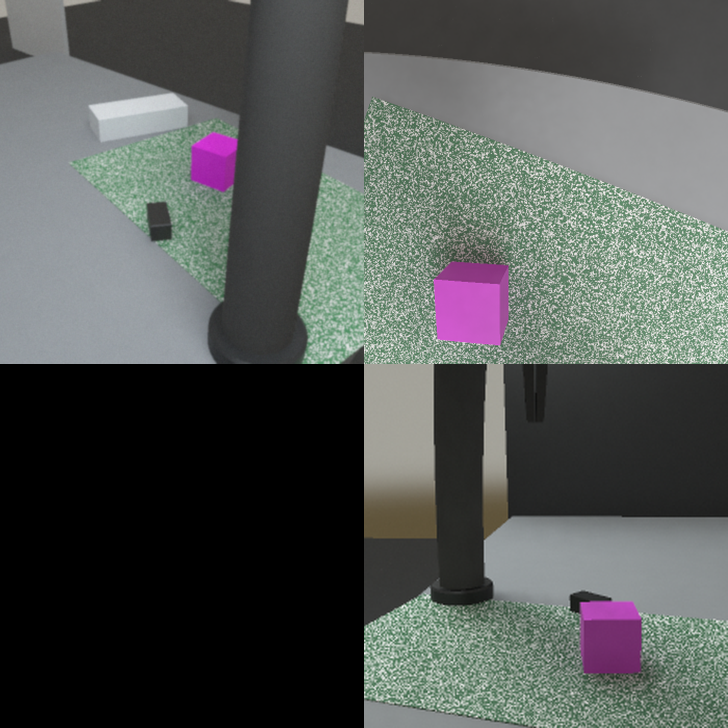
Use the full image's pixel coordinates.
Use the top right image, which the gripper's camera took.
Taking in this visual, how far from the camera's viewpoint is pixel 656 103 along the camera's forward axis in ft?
1.122

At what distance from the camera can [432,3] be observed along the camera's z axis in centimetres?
113.0

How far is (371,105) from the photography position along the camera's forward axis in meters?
0.352

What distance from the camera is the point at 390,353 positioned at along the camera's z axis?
1.214 ft

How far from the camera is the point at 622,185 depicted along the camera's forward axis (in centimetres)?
34.8

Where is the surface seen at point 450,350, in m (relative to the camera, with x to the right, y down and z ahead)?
(-0.101, 0.171, 0.366)

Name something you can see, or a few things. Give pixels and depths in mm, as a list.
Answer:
- block [472,303]: 304 mm

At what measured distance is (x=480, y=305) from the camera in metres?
0.304

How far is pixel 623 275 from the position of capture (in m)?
0.353

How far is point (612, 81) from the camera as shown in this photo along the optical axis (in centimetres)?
112.3

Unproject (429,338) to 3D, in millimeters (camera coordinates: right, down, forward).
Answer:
(-123, 158, 366)
